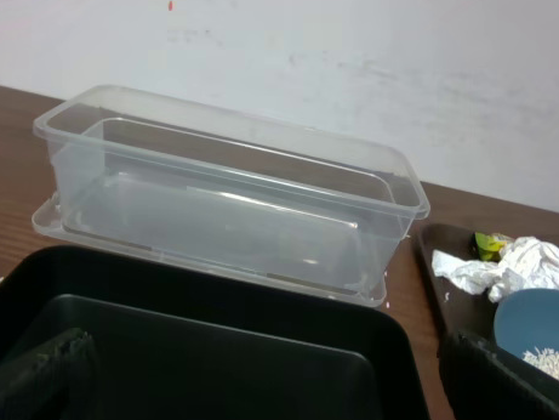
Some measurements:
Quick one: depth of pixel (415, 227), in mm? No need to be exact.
494 millimeters
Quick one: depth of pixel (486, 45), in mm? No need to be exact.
523 millimeters
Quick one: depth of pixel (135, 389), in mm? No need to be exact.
241 millimeters
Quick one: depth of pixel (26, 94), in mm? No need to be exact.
584 millimeters
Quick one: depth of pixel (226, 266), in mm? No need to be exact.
352 millimeters
